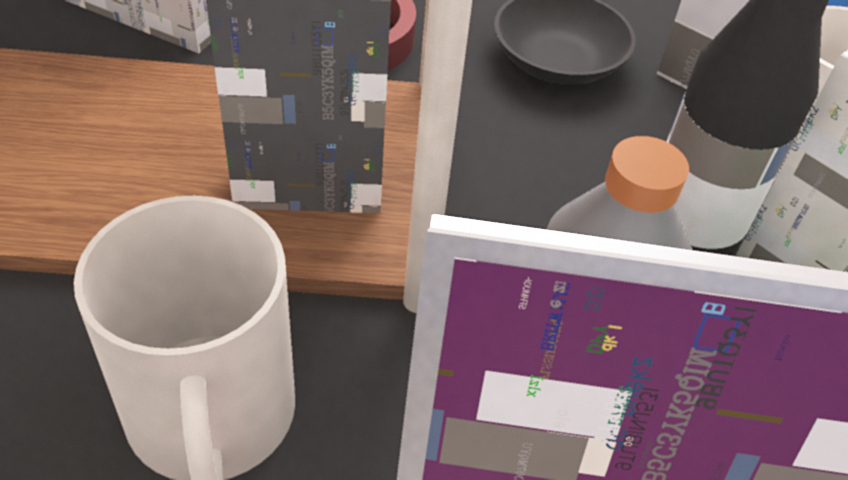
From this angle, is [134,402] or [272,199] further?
[272,199]

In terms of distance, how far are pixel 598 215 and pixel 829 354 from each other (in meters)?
0.118

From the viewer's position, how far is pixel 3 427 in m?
0.436

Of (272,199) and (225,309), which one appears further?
(272,199)

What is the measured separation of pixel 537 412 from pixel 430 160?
0.157 m

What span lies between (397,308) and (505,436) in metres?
0.209

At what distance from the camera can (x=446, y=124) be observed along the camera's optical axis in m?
0.395

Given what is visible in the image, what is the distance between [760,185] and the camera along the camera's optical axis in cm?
46.0

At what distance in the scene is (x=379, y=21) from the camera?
0.428 meters

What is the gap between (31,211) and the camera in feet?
1.681

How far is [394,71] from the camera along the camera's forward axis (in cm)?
64.2

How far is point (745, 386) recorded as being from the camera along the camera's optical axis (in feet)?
0.896

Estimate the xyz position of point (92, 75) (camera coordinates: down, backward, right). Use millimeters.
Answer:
(-111, -596, -223)

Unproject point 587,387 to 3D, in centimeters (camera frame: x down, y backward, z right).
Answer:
(4.7, -28.1, 5.2)

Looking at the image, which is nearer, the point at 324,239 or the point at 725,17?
the point at 324,239

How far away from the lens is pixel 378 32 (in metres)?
0.433

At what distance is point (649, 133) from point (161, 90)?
1.098 ft
